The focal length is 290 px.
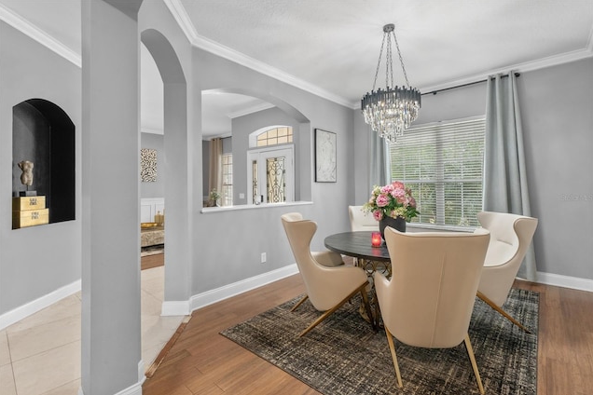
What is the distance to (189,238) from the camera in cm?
278

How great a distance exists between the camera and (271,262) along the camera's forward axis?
3.75 meters

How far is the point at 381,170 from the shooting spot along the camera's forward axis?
472cm

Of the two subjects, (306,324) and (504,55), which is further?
(504,55)

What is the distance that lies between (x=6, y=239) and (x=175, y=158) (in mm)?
1627

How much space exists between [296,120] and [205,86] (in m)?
1.76

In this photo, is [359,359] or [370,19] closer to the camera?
[359,359]

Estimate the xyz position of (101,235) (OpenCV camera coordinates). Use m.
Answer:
(-1.02, 0.20, 1.50)

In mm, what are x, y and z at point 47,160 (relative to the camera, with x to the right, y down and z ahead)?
(-2816, -416, 3253)

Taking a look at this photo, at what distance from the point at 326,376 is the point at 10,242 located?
117 inches

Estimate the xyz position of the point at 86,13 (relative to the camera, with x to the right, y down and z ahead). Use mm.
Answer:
(-1067, -934, 1462)

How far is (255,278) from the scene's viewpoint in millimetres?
3512

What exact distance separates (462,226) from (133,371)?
411cm

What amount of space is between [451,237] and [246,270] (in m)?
2.48

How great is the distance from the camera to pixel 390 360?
1.98 m

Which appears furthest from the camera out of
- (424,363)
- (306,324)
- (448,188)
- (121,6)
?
(448,188)

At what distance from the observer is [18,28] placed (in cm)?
257

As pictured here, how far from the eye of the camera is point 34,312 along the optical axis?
2816 mm

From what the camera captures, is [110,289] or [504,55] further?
[504,55]

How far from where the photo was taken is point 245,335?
2321 millimetres

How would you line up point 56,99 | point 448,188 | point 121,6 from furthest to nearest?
1. point 448,188
2. point 56,99
3. point 121,6

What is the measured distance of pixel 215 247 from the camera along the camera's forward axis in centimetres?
309

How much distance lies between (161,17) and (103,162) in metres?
1.36
